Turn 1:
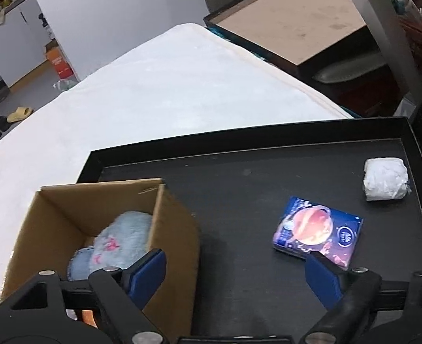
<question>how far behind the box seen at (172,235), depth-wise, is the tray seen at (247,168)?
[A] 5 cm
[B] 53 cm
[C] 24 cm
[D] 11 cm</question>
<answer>D</answer>
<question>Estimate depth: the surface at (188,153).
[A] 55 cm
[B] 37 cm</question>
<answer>B</answer>
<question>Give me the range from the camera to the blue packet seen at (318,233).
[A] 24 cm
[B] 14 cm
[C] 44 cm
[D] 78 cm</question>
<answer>A</answer>
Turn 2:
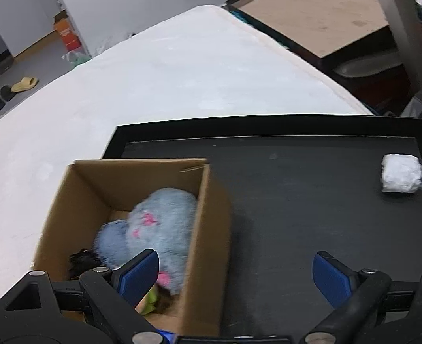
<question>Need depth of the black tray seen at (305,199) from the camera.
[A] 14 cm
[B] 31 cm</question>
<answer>B</answer>
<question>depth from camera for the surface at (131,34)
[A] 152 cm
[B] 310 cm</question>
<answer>A</answer>
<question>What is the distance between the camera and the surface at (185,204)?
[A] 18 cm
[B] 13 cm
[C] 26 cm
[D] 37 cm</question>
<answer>C</answer>
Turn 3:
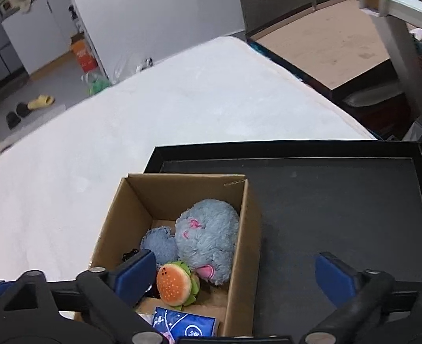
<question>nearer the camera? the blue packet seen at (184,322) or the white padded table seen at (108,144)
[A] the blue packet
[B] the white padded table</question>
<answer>A</answer>
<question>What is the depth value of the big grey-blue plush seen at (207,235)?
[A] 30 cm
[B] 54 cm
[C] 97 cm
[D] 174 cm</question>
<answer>A</answer>
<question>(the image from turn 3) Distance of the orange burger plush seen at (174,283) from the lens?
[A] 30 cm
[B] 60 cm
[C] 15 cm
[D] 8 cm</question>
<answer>A</answer>
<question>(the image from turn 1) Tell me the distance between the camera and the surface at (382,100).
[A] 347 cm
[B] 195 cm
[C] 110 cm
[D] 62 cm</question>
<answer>D</answer>
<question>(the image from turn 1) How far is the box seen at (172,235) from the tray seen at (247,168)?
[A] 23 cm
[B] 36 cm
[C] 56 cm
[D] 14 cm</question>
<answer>D</answer>
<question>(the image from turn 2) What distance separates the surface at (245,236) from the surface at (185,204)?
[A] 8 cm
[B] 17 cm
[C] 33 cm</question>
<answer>A</answer>
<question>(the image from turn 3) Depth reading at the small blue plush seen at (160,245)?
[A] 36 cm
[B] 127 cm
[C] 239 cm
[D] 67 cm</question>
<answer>A</answer>
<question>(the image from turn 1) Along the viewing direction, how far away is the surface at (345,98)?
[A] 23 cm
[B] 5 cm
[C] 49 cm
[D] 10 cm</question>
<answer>C</answer>
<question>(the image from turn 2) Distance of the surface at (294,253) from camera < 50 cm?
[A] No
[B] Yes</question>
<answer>B</answer>
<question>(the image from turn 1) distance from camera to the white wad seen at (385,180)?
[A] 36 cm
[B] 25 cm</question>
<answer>B</answer>
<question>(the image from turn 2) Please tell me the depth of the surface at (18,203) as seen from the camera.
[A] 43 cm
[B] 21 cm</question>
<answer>A</answer>
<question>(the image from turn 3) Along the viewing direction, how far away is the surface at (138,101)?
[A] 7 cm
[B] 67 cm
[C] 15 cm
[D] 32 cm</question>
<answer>B</answer>
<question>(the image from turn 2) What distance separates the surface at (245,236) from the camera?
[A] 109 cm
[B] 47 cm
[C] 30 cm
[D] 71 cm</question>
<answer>C</answer>
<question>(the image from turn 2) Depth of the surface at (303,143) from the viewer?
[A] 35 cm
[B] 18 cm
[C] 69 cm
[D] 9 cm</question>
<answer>A</answer>
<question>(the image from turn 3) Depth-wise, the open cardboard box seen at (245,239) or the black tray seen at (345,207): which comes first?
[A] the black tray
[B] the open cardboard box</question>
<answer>B</answer>
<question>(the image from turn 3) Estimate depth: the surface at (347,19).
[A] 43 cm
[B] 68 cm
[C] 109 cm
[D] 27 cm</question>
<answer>B</answer>
